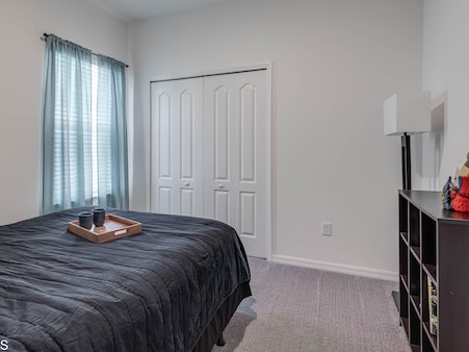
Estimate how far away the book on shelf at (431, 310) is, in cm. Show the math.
Edges: (431, 279), (434, 335)
Physical span ≈ 26.2 cm
Apparent span = √((434 - 431)² + (335 - 279)²) = 56 px
Focal length ≈ 310 px
Depth = focal length × physical span / apparent span = 310 × 26.2 / 56 = 145.0 cm
